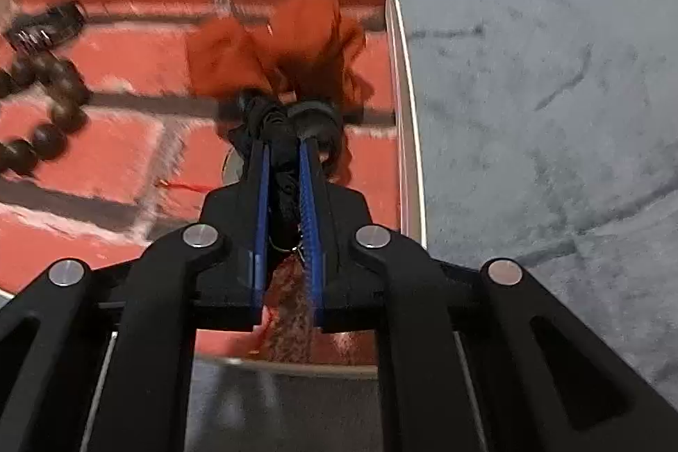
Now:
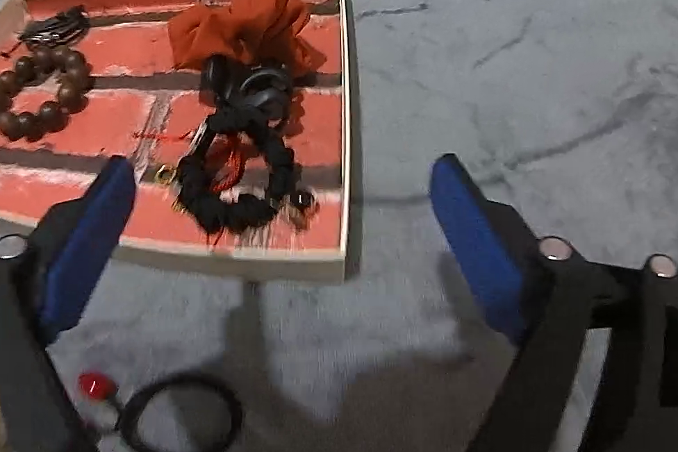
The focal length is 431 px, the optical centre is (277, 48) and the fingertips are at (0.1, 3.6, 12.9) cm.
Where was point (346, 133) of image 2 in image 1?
[404, 187]
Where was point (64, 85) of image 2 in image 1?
[57, 101]
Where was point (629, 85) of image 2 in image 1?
out of view
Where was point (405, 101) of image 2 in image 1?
[465, 146]
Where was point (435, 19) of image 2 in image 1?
[490, 46]
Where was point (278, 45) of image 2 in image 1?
[327, 78]
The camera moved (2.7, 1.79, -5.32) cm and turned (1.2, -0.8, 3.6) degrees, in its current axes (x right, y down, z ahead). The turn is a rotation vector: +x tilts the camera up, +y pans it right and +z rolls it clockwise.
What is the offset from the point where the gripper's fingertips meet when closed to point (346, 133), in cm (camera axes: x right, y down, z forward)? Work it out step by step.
In image 1: (404, 187)
Lens distortion: too large to triangulate
Estimated depth ≈ 20.3 cm
Right of the camera = (x - centre x) · depth / focal length = (346 - 277) · 20.3 / 431 = 3.2 cm
Down from the camera = (y - centre y) · depth / focal length = (133 - 48) · 20.3 / 431 = 4.0 cm
Offset = (right, down, depth) - fingertips = (3.2, 4.0, 20.3) - (0.1, 3.6, 12.9) = (3.1, 0.4, 7.4) cm
Between the fingers? no
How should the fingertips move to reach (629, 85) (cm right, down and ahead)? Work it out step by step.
In image 1: out of view, so can't triangulate
Estimated depth ≈ 22.3 cm
Right of the camera ≈ 24.3 cm
Down from the camera ≈ 2.6 cm
Offset = (right, down, depth) - fingertips = (24.3, 2.6, 22.3) - (0.1, 3.6, 12.9) = (24.2, -1.0, 9.4) cm
Between the fingers? no
